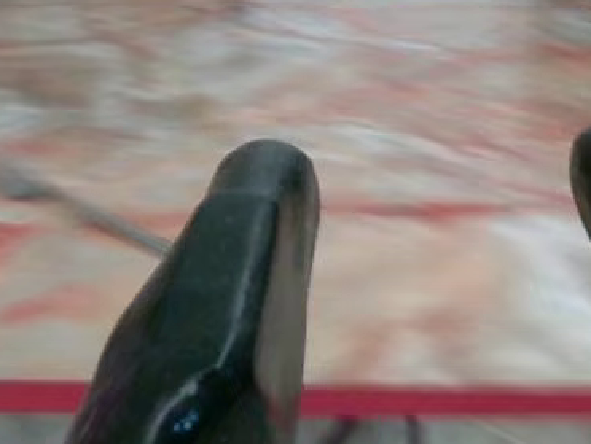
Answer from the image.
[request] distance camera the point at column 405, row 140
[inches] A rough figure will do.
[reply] 18
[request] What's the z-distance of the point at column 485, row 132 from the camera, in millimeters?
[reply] 464
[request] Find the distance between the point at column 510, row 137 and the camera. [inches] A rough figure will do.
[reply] 18
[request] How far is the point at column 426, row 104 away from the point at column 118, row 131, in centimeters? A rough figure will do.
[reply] 25
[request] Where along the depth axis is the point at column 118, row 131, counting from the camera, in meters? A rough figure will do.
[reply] 0.49
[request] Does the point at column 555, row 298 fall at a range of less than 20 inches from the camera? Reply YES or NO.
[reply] YES
